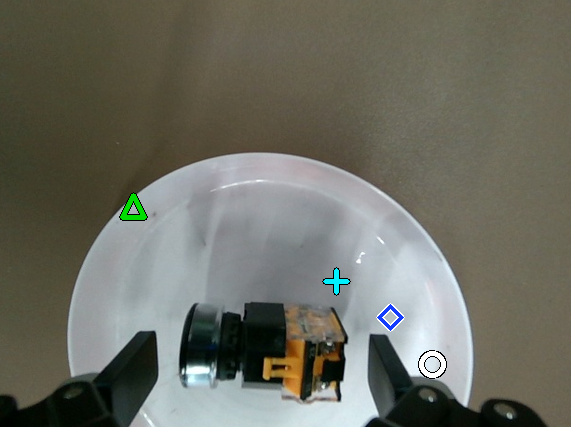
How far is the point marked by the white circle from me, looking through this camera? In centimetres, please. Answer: Depth: 16.8 centimetres.
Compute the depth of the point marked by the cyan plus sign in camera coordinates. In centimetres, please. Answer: About 17.3 centimetres.
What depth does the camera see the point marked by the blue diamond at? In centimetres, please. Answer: Maybe 17.1 centimetres.
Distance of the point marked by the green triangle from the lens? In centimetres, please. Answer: That's 16.7 centimetres.
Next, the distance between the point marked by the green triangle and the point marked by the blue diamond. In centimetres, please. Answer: ~13.2 centimetres
